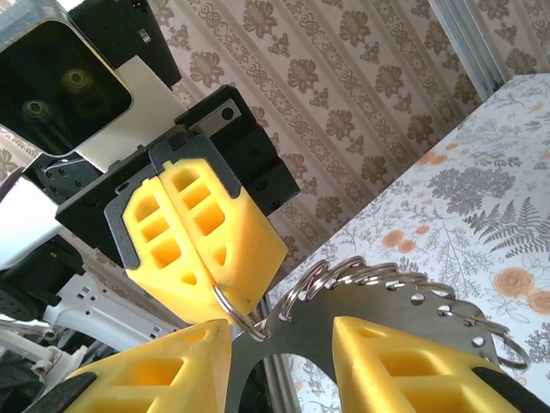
Prompt: Compare the depth of pixel (348, 133) and pixel (169, 215); which is closer to the camera?
Response: pixel (169, 215)

Prompt: Is pixel (469, 310) more than 8 centimetres from where the picture was taken?
Response: Yes.

Prompt: distance camera pixel (105, 301)
In centimetres, please. Number only.
Response: 43.2

Prompt: Could you estimate how far pixel (345, 80) is from the camera? In centimetres, please. Number only.
Response: 71.7

Prompt: How far does the camera sit from pixel (56, 170)? In centimetres, please. Number only.
Response: 23.6

Prompt: How far does the camera sit from pixel (436, 370)? In centimetres, please. Number only.
Response: 6.6

